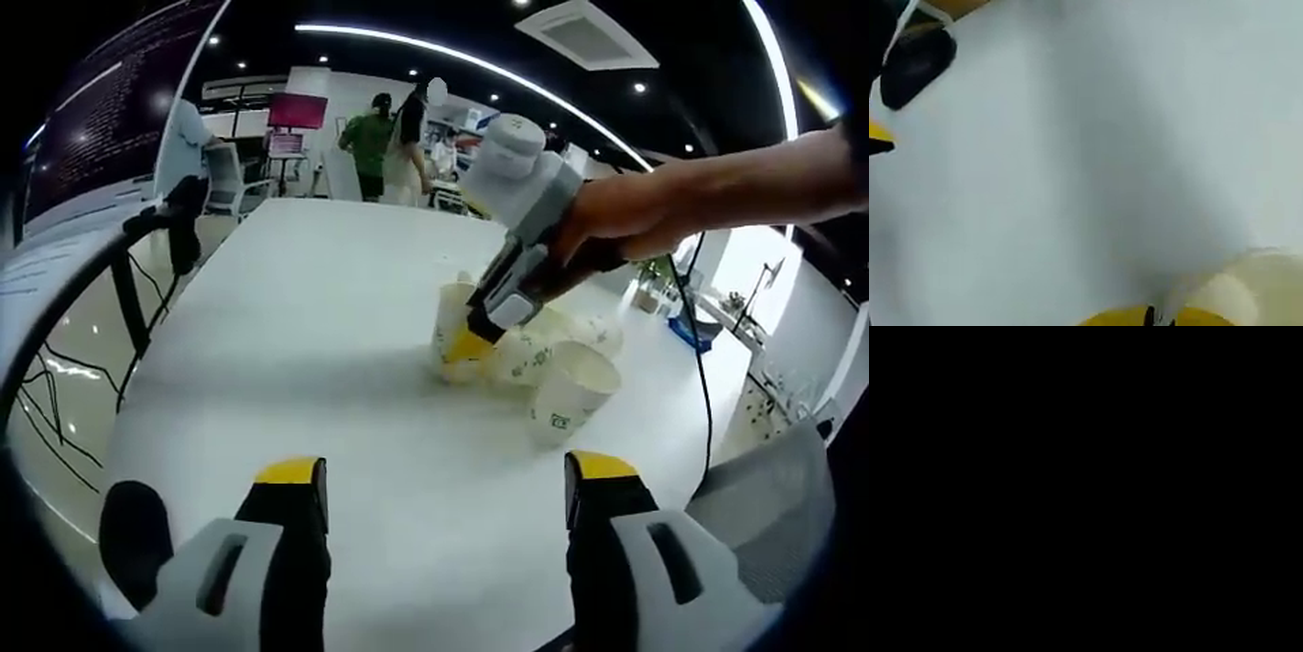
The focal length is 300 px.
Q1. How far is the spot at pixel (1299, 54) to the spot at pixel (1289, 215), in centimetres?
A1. 13.0 centimetres

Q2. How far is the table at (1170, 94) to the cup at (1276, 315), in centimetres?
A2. 14.8 centimetres

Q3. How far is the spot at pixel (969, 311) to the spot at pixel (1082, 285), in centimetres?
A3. 8.4 centimetres

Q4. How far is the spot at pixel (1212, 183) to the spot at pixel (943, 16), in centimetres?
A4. 98.7 centimetres

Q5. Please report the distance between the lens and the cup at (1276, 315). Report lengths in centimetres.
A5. 9.8 centimetres

